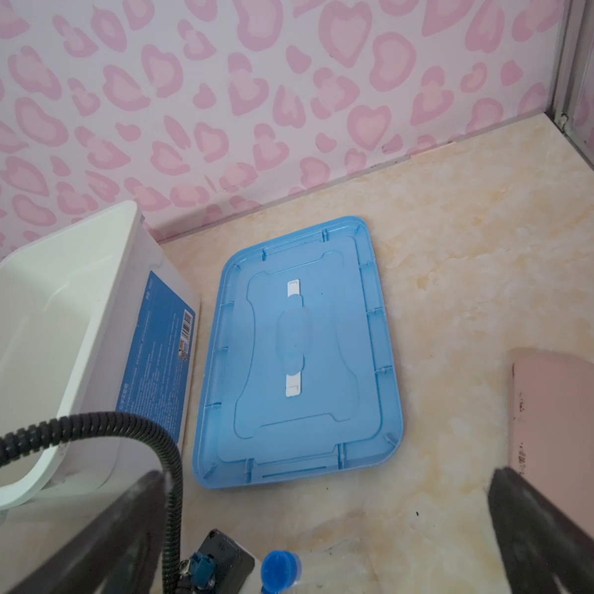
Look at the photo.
Suppose a half-photo thumbnail must exclude the part of the bin at (30, 343). Which half, right or left, should it show? Right.
In the picture, is moving to the pink case at (559, 427) from the centre a move away from or towards the left edge? Away from.
